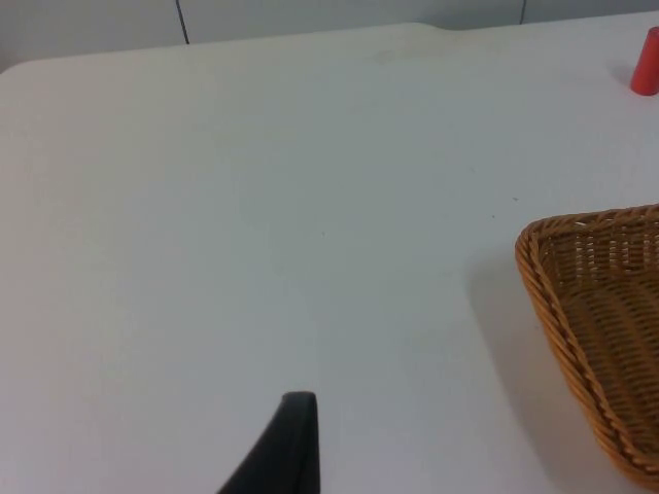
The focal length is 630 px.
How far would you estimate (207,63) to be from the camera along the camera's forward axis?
0.729 m

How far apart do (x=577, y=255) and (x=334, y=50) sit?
40.4 centimetres

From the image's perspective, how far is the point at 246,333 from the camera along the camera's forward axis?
1.564 ft

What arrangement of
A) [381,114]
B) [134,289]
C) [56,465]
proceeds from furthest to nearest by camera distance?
[381,114] > [134,289] > [56,465]

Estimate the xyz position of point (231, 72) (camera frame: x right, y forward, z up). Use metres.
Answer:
(-0.115, 0.715, 0.210)

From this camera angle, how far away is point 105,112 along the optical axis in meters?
0.672

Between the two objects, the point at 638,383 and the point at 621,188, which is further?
the point at 621,188

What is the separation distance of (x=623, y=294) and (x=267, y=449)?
419 millimetres

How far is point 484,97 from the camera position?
66.4 centimetres

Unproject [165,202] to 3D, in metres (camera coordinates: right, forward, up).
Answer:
(-0.153, 0.577, 0.051)

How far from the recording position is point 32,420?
1.432 ft

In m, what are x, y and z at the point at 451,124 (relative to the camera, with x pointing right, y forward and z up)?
(0.118, 0.636, 0.135)

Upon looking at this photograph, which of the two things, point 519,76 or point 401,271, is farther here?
point 519,76

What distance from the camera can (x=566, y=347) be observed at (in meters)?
0.386

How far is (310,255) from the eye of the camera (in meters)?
0.527

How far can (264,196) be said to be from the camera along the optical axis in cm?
57.8

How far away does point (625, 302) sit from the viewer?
468 mm

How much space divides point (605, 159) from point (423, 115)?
17.8cm

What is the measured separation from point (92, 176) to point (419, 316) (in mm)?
343

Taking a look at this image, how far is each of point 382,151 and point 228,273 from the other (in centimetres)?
20.1

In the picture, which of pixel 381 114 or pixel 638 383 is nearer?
pixel 638 383

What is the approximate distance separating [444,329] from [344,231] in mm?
129

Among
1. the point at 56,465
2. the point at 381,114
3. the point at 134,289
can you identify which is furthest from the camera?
the point at 381,114
